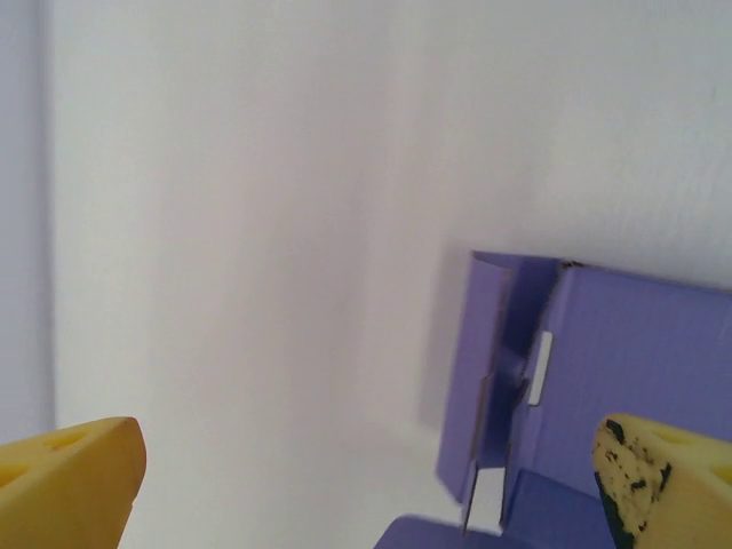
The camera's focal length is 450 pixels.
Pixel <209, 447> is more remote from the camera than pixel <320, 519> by 5cm.
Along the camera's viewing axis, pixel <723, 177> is 16cm out.
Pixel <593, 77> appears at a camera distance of 18cm.
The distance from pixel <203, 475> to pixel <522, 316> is 28cm.
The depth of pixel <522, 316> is 19cm.
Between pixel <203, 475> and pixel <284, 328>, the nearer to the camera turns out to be pixel <284, 328>.
